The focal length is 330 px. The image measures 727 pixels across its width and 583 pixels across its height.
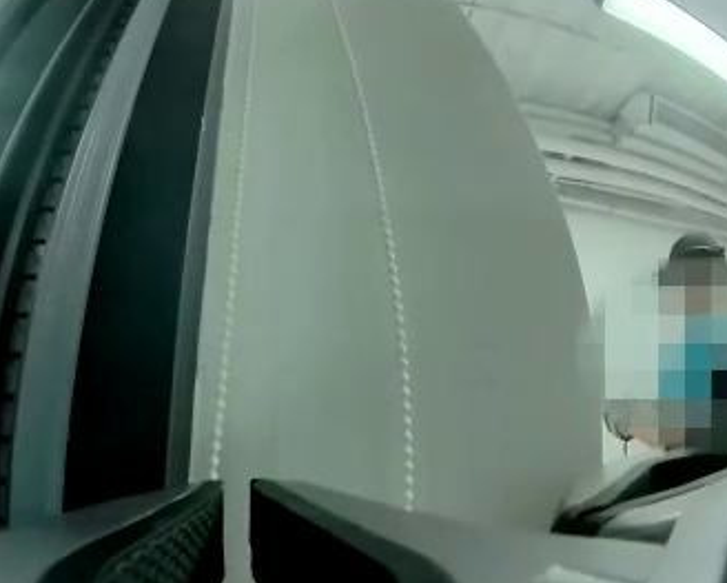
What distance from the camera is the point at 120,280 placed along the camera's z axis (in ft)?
0.400

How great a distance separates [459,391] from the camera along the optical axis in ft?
0.562

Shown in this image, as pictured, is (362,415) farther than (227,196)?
No

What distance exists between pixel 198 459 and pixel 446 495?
0.408 feet

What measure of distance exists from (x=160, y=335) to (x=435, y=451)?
5.59 inches

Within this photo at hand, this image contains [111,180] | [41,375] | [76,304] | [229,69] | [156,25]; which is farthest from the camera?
[229,69]

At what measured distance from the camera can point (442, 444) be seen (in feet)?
0.528

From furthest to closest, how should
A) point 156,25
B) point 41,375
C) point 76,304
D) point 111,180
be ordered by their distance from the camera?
point 156,25
point 111,180
point 76,304
point 41,375

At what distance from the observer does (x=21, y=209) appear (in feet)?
0.268

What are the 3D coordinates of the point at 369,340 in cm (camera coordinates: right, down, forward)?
(0.3, 2.5, 17.3)

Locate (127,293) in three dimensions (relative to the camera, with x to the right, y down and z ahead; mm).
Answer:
(-101, -1, 121)

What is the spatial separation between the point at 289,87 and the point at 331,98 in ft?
0.111

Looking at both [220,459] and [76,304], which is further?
[220,459]

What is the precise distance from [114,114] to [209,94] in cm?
7.0

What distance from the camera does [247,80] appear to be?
0.752 ft

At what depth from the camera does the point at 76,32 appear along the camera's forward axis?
11.8cm

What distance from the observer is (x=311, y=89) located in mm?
233

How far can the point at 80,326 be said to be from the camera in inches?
3.97

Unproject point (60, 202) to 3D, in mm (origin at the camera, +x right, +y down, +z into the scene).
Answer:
(-109, -38, 90)

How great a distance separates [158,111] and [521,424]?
263mm

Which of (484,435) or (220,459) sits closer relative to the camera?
(220,459)

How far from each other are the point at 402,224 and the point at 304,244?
0.188 ft

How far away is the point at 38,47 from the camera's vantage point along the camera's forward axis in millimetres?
107
